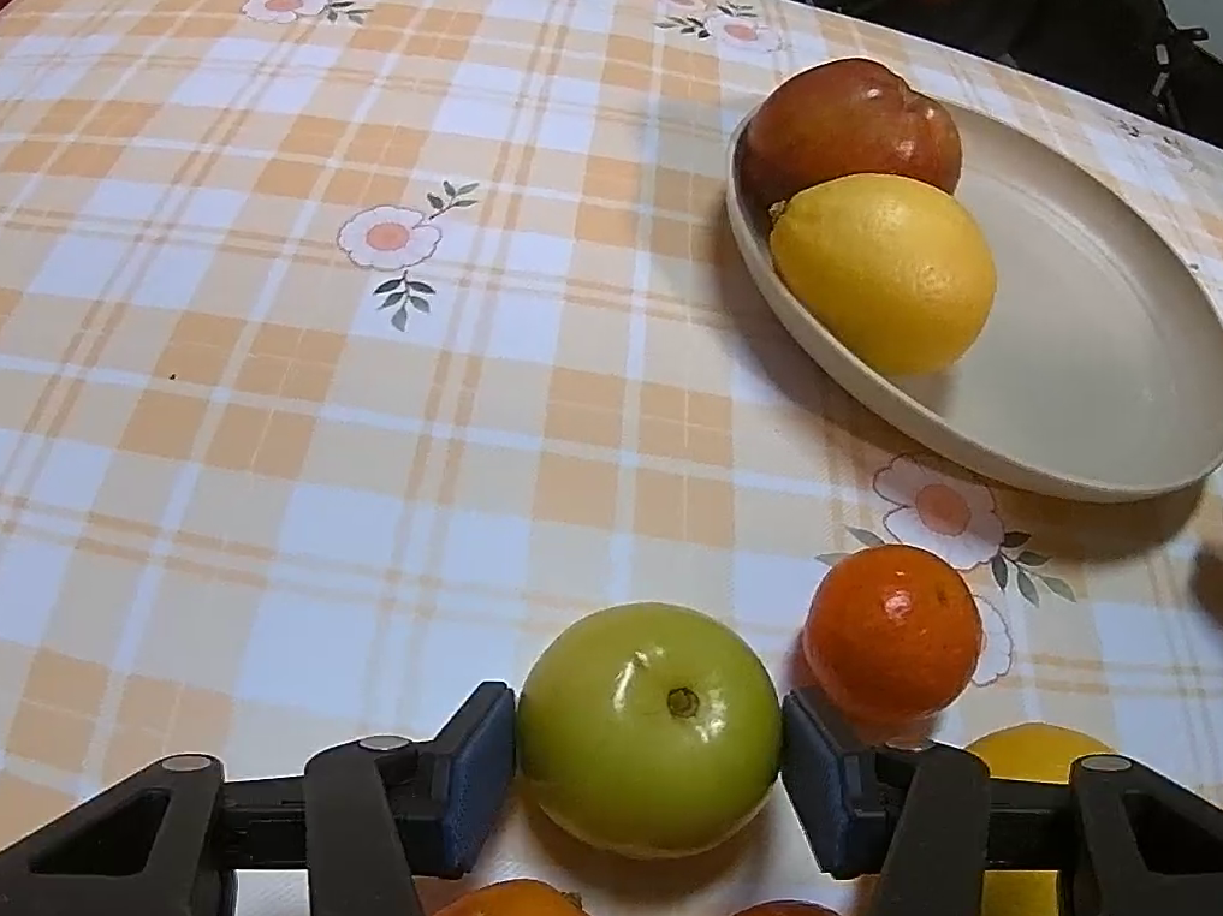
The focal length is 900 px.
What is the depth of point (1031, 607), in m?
0.223
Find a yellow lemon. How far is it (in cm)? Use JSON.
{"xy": [879, 255], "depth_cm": 21.6}
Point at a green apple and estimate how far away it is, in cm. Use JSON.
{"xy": [646, 717], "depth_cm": 13.5}
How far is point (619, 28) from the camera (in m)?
0.367
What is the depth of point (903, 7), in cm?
125.4
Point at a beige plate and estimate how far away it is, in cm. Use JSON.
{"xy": [1099, 386], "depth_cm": 27.7}
